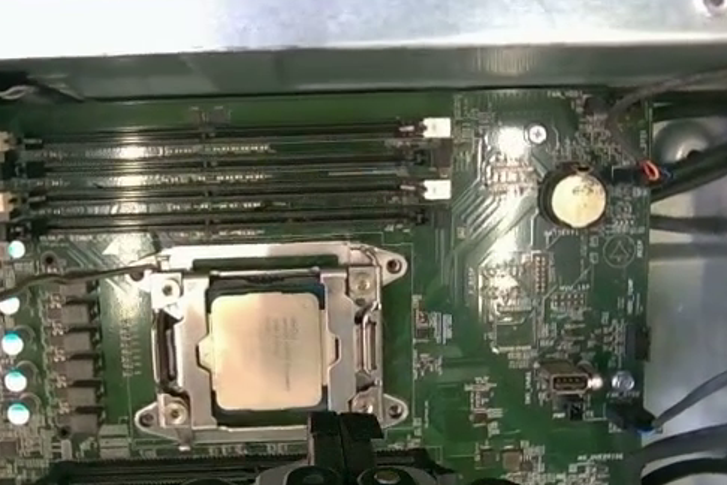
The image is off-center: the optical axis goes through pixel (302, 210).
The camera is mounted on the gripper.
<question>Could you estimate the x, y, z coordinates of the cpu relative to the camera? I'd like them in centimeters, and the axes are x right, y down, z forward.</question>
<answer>(-1.5, 5.1, 21.6)</answer>
